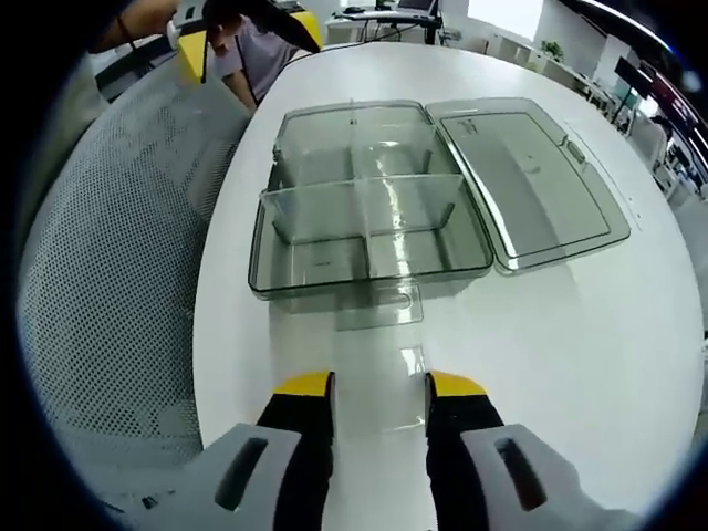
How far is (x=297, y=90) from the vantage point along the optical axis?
0.919 feet

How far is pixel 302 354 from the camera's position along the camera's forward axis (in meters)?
0.13

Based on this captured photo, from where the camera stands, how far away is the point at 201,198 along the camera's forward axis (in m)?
0.20

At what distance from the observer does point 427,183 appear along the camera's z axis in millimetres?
118

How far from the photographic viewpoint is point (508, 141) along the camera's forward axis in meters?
0.14

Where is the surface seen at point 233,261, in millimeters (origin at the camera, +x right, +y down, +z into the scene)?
(-104, -6, 155)

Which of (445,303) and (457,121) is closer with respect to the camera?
(445,303)

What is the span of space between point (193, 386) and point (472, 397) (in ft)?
0.64

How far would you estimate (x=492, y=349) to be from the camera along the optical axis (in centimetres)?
12.8

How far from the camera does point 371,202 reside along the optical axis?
5.10 inches

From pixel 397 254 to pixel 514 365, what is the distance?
0.362 ft

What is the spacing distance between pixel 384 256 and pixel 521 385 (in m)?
0.13

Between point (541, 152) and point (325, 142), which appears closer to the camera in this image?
point (541, 152)

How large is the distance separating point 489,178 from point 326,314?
0.14 metres

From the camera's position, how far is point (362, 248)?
0.514ft

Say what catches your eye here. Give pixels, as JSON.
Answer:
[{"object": "loose clear divider", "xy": [382, 304]}]

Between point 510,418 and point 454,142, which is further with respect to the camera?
point 454,142

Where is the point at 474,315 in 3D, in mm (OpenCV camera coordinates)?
(66, 30, 138)
